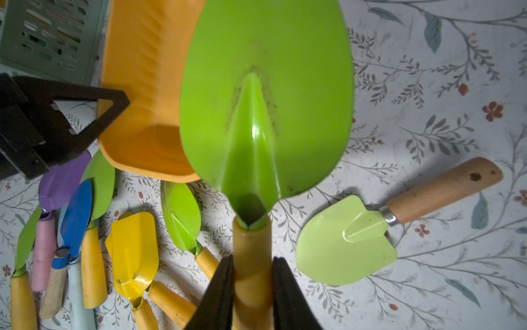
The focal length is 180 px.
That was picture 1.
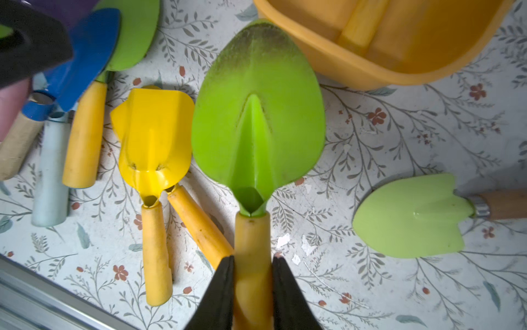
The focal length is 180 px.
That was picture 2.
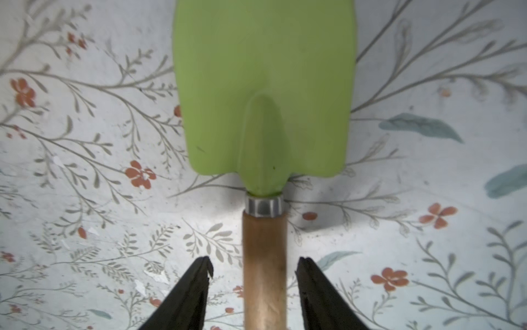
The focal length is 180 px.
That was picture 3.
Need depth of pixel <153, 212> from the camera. 4.9 inches.
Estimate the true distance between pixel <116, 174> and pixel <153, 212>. 1.2 inches.
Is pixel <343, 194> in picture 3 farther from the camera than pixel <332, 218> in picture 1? Nope.
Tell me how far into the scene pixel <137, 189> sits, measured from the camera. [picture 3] 4.7 inches.
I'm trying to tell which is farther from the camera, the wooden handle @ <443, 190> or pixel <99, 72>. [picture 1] Pixel <99, 72>.
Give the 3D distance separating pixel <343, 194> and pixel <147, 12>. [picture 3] 4.9 inches.
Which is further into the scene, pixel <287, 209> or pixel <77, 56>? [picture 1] Pixel <77, 56>.
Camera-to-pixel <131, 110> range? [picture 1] 8.7 inches.
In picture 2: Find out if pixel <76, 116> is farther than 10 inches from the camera Nope.
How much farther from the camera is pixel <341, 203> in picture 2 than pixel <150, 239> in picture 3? 2.2 inches.
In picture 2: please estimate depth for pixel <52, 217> 7.5 inches.
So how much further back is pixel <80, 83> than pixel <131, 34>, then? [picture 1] 2.4 inches.
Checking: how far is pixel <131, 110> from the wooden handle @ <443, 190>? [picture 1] 13.0 inches.
